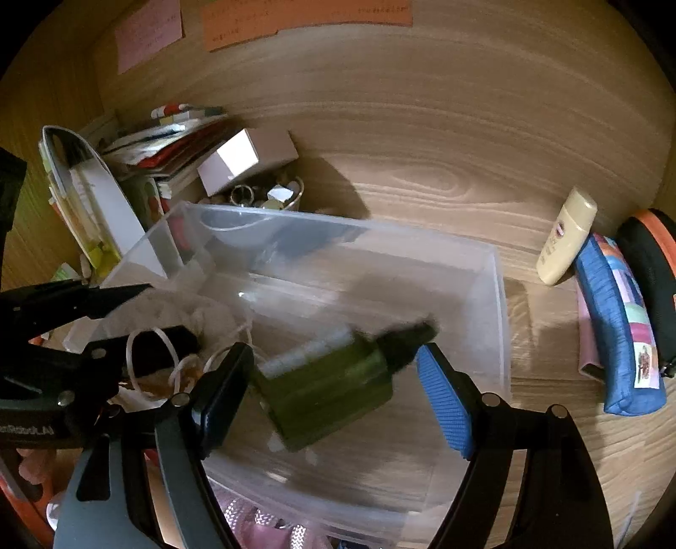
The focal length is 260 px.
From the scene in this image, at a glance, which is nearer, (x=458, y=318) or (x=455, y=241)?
(x=455, y=241)

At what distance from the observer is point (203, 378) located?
3.23 inches

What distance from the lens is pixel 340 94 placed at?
0.19m

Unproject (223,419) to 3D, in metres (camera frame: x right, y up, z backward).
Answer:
(-0.037, -0.047, -0.074)

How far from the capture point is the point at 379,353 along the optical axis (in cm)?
9.1

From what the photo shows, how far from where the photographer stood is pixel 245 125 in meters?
0.23

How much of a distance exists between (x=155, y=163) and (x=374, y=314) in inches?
8.62

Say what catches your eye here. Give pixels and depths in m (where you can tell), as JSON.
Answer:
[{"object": "clear plastic bin", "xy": [500, 304]}, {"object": "white box", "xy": [249, 158], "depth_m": 0.187}, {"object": "blue pouch", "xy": [621, 321]}, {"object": "black cap", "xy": [400, 346], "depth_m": 0.098}, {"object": "cream bottle", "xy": [566, 237]}]

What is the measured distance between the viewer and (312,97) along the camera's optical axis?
0.20 m

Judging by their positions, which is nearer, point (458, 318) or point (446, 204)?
point (458, 318)

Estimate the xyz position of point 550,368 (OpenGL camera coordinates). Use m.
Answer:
(0.176, -0.072, -0.148)

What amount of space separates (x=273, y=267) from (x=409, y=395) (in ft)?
0.50

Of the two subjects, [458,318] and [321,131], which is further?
[321,131]

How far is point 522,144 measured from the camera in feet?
0.54

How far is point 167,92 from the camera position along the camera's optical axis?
0.21m

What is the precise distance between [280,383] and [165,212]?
8.60 inches

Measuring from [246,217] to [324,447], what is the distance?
0.554 feet

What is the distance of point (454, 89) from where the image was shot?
6.12 inches
